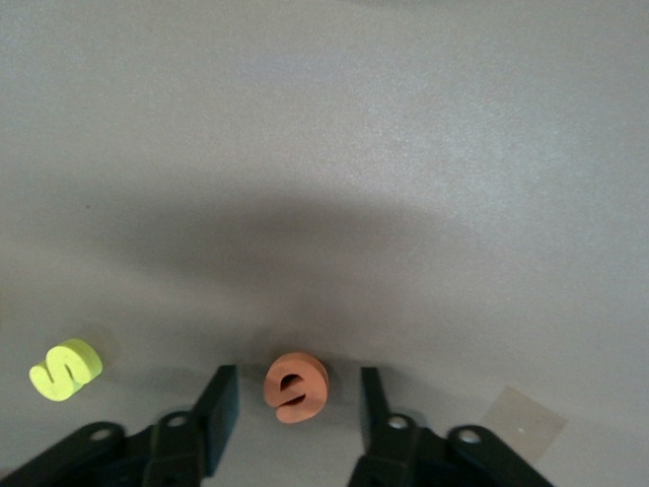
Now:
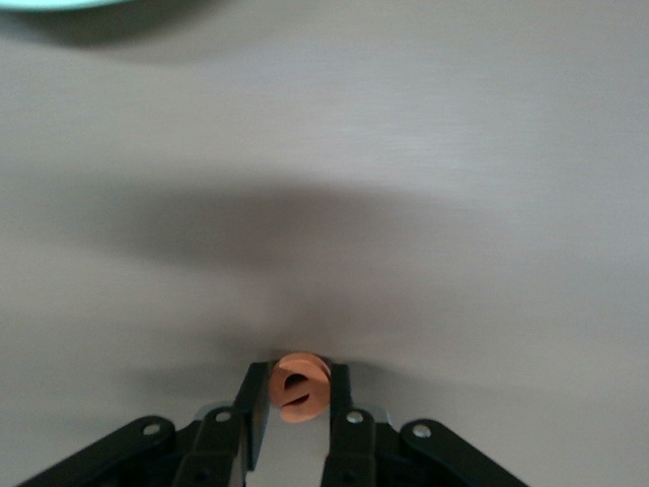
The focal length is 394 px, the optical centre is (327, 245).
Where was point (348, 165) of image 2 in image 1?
[553, 128]
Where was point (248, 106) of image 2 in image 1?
[459, 57]
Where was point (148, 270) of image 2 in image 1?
[329, 219]
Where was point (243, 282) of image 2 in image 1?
[427, 240]
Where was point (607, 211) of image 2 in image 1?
out of view
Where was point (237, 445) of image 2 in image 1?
on the gripper
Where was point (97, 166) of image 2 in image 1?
[294, 107]
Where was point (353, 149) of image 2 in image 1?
[561, 112]
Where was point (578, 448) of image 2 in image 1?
out of view
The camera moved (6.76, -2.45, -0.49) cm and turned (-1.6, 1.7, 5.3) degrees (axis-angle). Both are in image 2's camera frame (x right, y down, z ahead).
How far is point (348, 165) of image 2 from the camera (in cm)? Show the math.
In image 1: (553, 128)
Lens distortion: small
Corrected for the turn = (553, 128) rotated by (1.6, -1.7, -5.3) degrees = (528, 98)
Disparity in x = 528 − 348 = 180 px
Pixels from centre = 528 − 327 = 201 px
Depth = (focal length × move right − pixels from centre × move ahead) ÷ disparity = (394 × 6.76 − 201 × (-0.49)) ÷ 180 = (2663.44 − (-98.49)) ÷ 180 = 2761.93 ÷ 180 = 15.3 cm
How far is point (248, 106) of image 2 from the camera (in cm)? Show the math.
In image 1: (459, 57)
Lens distortion: small
Corrected for the turn = (459, 57) rotated by (1.6, -1.7, -5.3) degrees = (429, 34)
Disparity in x = 429 − 248 = 181 px
Pixels from centre = 429 − 327 = 102 px
Depth = (focal length × move right − pixels from centre × move ahead) ÷ disparity = (394 × 6.76 − 102 × (-0.49)) ÷ 181 = (2663.44 − (-49.98)) ÷ 181 = 2713.42 ÷ 181 = 15.0 cm
